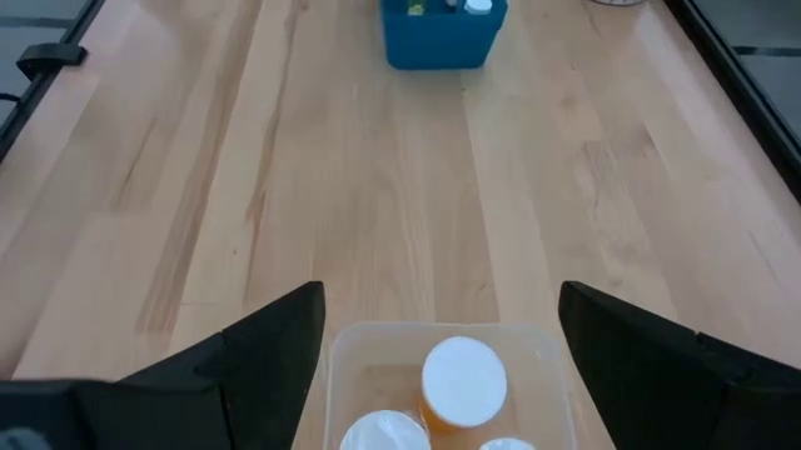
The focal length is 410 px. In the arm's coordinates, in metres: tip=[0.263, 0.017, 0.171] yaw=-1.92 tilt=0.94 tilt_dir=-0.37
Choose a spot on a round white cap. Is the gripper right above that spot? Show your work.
Round white cap: pixel (463, 369)
Going straight down, the gripper lands at: (416, 390)
Offset right in the image ≈ 0.024 m
Offset up in the image ≈ 0.010 m
Image right, in the arm's axes = (cos(yaw), sin(yaw)) = (cos(-1.92), sin(-1.92)) = (-0.342, -0.940)
Image up, in the arm's axes = (-sin(yaw), cos(yaw)) = (0.940, -0.342)
Move = offset right × image right + offset up × image up = 0.024 × (-0.342, -0.940) + 0.010 × (0.940, -0.342) = (0.001, -0.026) m
Goal = tip + move = (0.263, 0.017) + (0.001, -0.026) = (0.264, -0.009) m
Distance to move = √(0.001² + (-0.026)²) = 0.026 m
Lined up (within 0.02 m)? 0.026 ≥ 0.02, so no
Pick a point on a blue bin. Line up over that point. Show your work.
Blue bin: pixel (441, 39)
Going straight down, the gripper lands at: (416, 390)
Offset right in the image ≈ 0.029 m
Offset up in the image ≈ 0.338 m
Image right, in the arm's axes = (cos(yaw), sin(yaw)) = (cos(-1.92), sin(-1.92)) = (-0.342, -0.940)
Image up, in the arm's axes = (-sin(yaw), cos(yaw)) = (0.940, -0.342)
Move = offset right × image right + offset up × image up = 0.029 × (-0.342, -0.940) + 0.338 × (0.940, -0.342) = (0.308, -0.143) m
Goal = tip + move = (0.263, 0.017) + (0.308, -0.143) = (0.571, -0.126) m
Distance to move = √(0.308² + (-0.143)²) = 0.340 m
Lined up before moving (within 0.02 m)? 0.340 ≥ 0.02, so no
